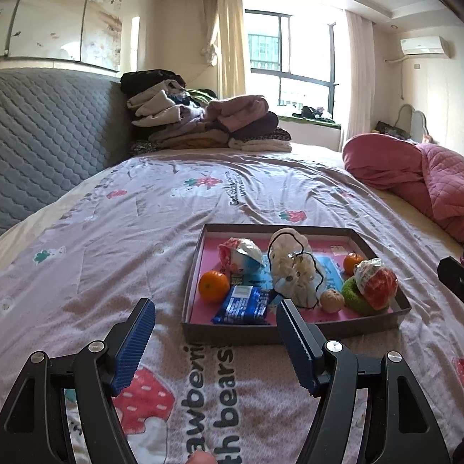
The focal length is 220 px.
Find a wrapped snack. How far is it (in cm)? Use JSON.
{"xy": [241, 254], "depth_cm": 29.3}
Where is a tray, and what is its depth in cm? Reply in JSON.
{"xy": [239, 332], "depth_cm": 21.2}
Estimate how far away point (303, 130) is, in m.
2.460
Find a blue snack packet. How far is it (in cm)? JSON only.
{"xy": [243, 309], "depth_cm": 23.2}
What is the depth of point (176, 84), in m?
1.119
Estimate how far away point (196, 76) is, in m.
2.097
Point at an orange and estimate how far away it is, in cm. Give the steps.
Pixel: (213, 286)
Opposite edges: (205, 302), (220, 271)
Size in the image = sqrt((220 - 205)^2 + (302 - 271)^2) = 34 px
True size: about 4.2 cm
Distance from the camera = focal length * true size / size in the image = 220 * 4.2 / 34 = 27.2 cm
